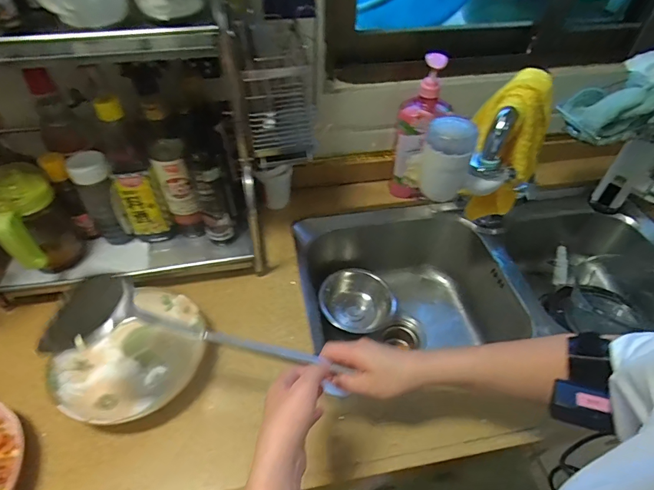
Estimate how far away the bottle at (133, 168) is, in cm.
61.3
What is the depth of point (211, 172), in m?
0.59
